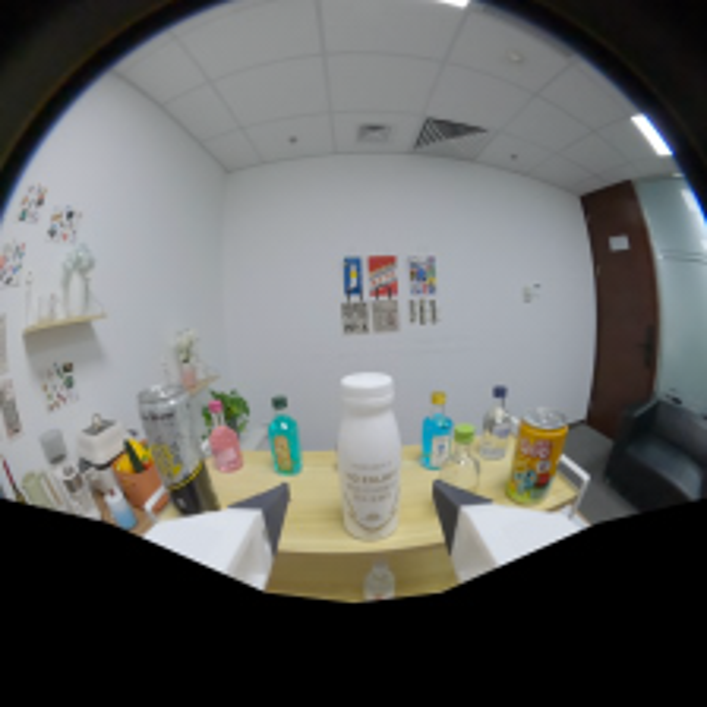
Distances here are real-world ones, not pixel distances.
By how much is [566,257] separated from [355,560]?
9.548ft

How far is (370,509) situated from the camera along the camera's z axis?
0.20 m

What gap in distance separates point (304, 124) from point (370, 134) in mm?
490

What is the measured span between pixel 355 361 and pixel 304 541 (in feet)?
6.08

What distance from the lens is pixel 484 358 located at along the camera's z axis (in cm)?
206.7

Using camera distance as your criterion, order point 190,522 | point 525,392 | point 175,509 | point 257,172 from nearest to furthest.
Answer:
point 190,522
point 175,509
point 257,172
point 525,392

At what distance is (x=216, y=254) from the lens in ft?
5.92

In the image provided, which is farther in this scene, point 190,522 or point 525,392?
point 525,392

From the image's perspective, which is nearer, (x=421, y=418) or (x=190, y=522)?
(x=190, y=522)

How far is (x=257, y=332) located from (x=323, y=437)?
97.5 cm

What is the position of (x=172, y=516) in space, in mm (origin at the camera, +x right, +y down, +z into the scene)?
(-202, 179, 214)

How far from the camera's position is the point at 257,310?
198.9 cm

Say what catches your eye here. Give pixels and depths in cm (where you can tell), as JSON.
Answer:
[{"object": "clear jar", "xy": [377, 582]}, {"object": "yellow can", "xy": [538, 459], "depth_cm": 20.4}, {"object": "teal bottle", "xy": [285, 437], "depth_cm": 31.6}, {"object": "tall dark can", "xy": [168, 452], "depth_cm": 19.5}, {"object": "blue bottle", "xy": [437, 433], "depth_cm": 31.0}, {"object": "clear bottle", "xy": [497, 424]}]

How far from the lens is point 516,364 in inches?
81.95

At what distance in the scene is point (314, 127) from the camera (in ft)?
4.51

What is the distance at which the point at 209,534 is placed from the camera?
6.7 cm

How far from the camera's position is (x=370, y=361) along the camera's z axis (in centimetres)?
205.9

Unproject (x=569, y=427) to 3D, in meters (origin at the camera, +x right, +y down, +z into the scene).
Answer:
(2.339, 0.784, 2.213)
